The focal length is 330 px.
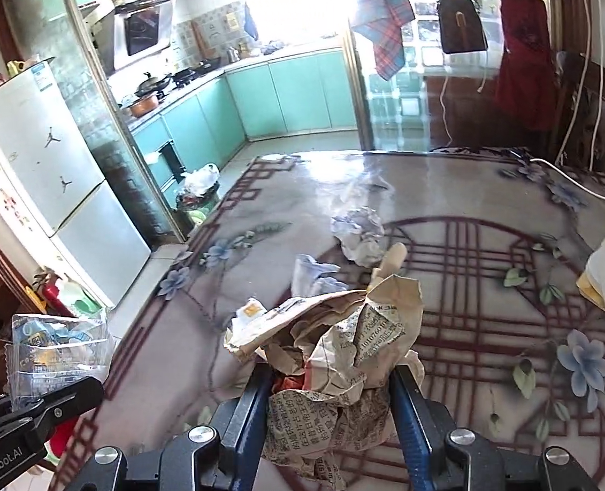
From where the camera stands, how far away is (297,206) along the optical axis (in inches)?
21.96

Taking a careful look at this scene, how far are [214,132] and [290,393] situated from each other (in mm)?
2715

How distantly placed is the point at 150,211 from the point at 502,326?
2.051 meters

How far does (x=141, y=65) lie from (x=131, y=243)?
5.339 ft

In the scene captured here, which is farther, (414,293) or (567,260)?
(567,260)

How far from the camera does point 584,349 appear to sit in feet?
0.794

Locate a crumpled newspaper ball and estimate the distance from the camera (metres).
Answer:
(339, 348), 0.101 metres

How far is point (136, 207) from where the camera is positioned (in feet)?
6.304

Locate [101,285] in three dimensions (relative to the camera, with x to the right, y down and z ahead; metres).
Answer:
(-1.136, 0.188, 1.608)

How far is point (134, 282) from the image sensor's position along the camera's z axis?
72.12 inches

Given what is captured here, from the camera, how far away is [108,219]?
165.5 cm

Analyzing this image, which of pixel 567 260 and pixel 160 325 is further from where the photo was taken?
pixel 160 325

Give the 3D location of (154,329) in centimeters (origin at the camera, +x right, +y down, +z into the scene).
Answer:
(-21.3, 11.4, 42.8)

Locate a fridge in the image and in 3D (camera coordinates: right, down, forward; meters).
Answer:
(55, 178), at (-1.254, -0.383, 1.309)

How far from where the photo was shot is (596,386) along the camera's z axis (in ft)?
0.684

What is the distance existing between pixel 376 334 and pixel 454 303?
27.6cm

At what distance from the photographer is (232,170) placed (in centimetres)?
259.3

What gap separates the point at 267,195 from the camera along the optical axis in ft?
2.007

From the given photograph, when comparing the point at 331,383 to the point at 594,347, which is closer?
the point at 331,383
